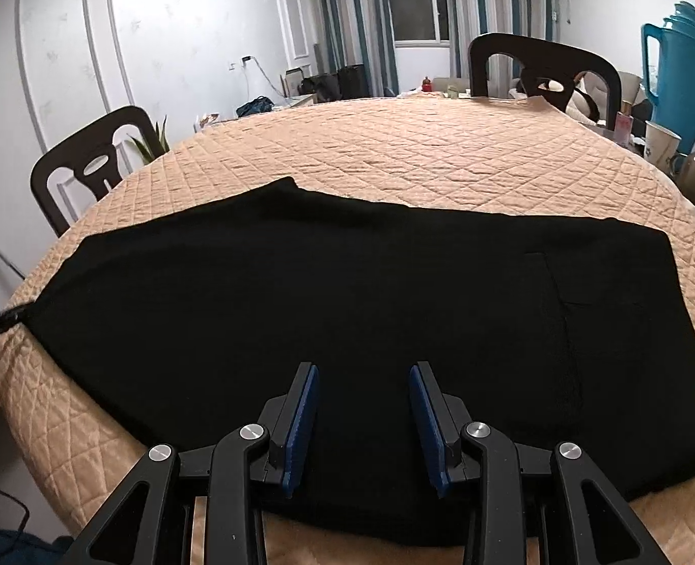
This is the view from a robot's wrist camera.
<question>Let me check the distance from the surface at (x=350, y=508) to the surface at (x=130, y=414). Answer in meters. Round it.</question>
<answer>0.13 meters</answer>
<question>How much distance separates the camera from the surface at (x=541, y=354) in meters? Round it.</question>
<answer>0.11 meters</answer>
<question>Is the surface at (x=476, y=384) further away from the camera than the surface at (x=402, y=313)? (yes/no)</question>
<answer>No</answer>
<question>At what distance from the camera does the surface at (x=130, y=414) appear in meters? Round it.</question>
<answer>0.13 meters</answer>
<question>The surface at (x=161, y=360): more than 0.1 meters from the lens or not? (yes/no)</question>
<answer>Yes</answer>
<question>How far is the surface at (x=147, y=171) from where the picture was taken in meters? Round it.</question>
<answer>0.52 meters</answer>
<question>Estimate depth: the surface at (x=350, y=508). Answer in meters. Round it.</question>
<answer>0.09 meters</answer>
